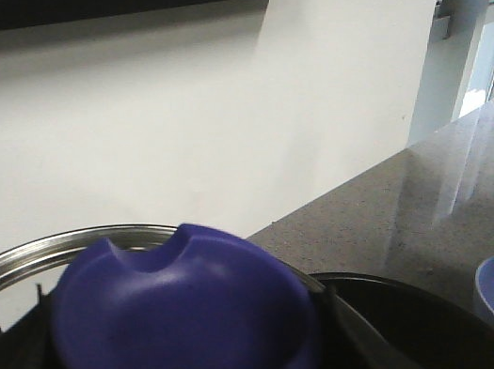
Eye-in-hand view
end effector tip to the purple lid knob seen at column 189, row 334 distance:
1.5 centimetres
